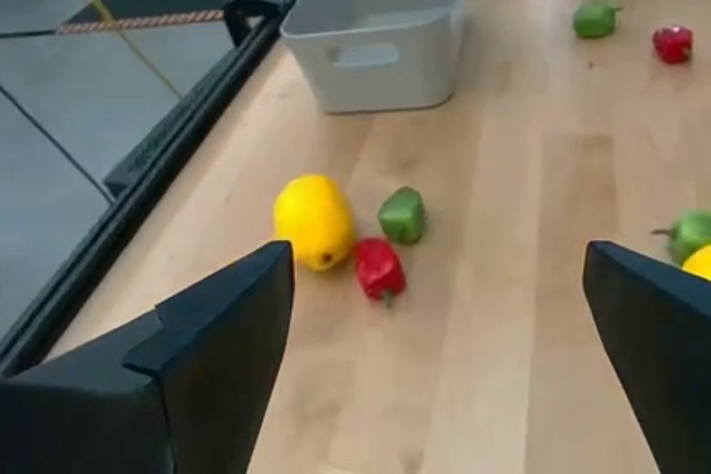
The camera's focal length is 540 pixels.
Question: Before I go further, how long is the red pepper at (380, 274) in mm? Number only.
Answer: 40

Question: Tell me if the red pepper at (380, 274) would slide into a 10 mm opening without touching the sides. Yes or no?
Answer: no

